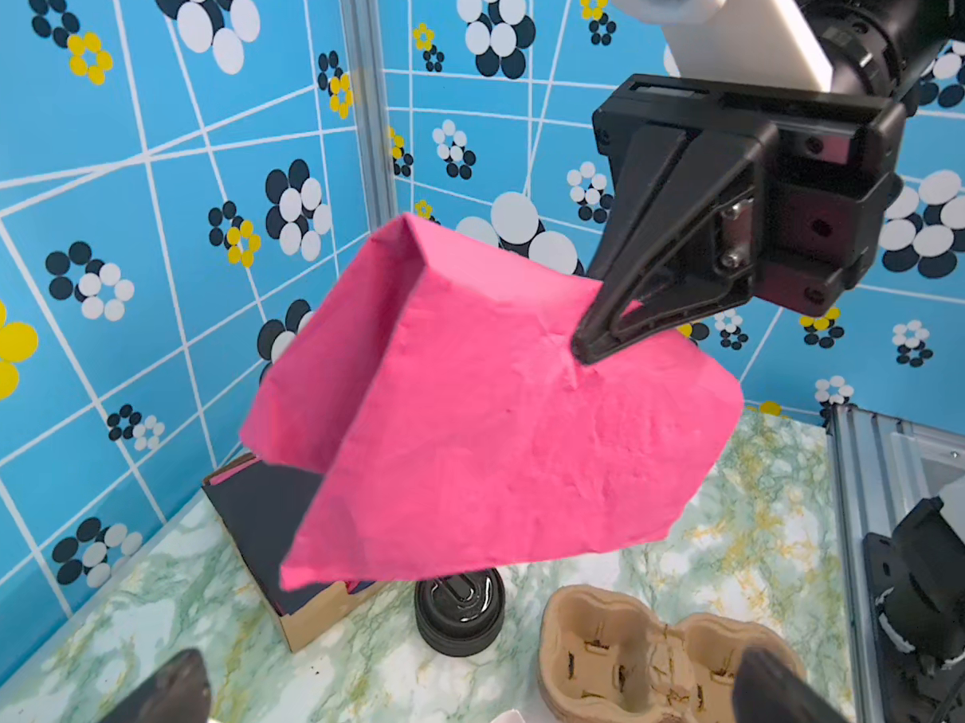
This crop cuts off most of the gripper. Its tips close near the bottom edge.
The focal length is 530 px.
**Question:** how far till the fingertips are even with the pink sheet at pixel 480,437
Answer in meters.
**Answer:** ~0.078 metres

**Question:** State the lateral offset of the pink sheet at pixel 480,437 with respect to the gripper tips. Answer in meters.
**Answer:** right by 0.006 metres

